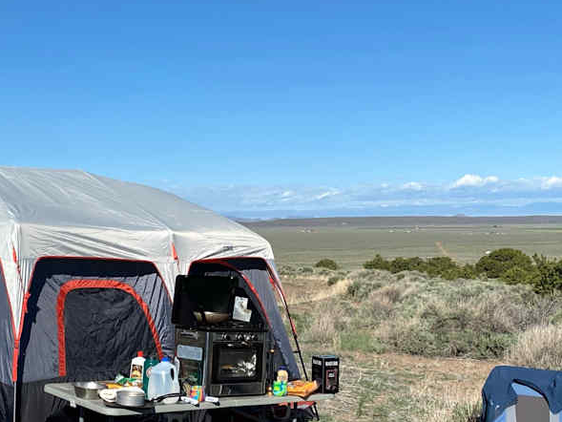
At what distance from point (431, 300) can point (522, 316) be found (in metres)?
2.48

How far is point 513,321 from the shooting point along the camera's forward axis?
14.8 m

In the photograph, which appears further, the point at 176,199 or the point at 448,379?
the point at 448,379

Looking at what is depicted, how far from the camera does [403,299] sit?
19495 millimetres

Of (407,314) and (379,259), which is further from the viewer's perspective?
(379,259)

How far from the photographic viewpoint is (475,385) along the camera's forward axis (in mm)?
11171

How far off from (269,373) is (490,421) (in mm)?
1830

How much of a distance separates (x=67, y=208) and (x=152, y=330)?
1.32 m

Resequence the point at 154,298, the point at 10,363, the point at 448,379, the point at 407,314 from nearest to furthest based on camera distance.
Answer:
the point at 10,363 → the point at 154,298 → the point at 448,379 → the point at 407,314

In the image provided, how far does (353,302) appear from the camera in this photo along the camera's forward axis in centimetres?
2127

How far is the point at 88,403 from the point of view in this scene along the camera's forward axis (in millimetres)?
5535

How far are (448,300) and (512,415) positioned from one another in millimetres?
10408

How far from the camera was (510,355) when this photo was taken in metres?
12.6

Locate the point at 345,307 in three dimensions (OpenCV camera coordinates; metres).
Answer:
(1.52, 2.34, 19.36)

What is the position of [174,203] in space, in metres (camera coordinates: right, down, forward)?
(-1.13, -0.07, 8.46)

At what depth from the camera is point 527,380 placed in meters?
6.98

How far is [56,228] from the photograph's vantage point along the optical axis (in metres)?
6.18

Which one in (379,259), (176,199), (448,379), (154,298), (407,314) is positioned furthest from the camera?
(379,259)

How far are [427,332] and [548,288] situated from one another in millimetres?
3514

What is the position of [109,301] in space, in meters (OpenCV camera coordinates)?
(-1.45, 0.76, 6.63)

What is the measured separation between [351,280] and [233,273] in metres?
17.9

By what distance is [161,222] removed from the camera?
722 cm

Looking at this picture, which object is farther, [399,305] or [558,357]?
[399,305]
